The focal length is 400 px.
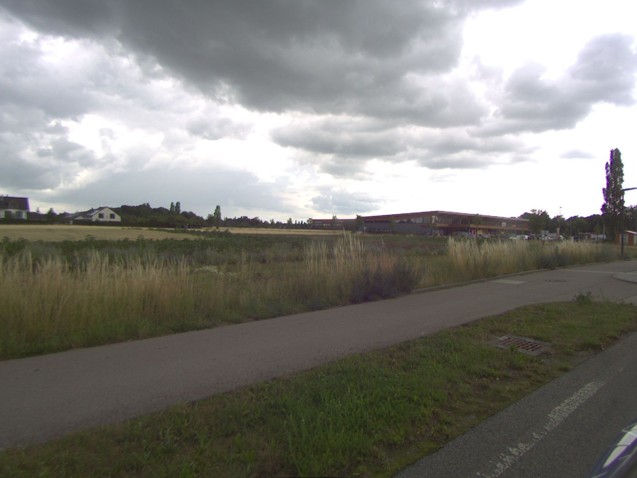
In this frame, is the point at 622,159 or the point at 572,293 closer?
the point at 572,293

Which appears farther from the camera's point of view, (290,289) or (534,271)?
(534,271)

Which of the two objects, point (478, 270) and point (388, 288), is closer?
point (388, 288)

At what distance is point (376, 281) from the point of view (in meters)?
9.61

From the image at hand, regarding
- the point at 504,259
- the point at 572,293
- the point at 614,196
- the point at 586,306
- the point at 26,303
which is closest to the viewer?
the point at 26,303

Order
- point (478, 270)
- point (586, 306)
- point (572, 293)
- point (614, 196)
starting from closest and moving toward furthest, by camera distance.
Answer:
point (586, 306) < point (572, 293) < point (478, 270) < point (614, 196)

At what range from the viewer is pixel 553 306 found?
8.00m

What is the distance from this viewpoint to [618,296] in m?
9.33

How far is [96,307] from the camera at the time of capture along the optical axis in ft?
21.4

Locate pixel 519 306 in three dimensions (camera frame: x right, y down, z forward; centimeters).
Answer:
(406, 131, 799)

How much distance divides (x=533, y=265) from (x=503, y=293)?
25.1 feet

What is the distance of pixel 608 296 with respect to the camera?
851 centimetres

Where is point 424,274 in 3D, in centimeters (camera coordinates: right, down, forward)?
(324, 104, 1208)

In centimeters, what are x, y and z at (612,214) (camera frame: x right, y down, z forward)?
(5507, -435, 7421)

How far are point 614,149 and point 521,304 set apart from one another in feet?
282

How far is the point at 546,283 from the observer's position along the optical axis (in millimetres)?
11694

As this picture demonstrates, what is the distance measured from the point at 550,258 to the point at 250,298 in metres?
13.8

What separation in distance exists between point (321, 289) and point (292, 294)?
72cm

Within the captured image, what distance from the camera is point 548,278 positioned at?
12956mm

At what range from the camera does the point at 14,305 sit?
18.8 ft

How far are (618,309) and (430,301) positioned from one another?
138 inches

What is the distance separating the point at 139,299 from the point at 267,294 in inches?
103

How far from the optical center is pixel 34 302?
6029mm
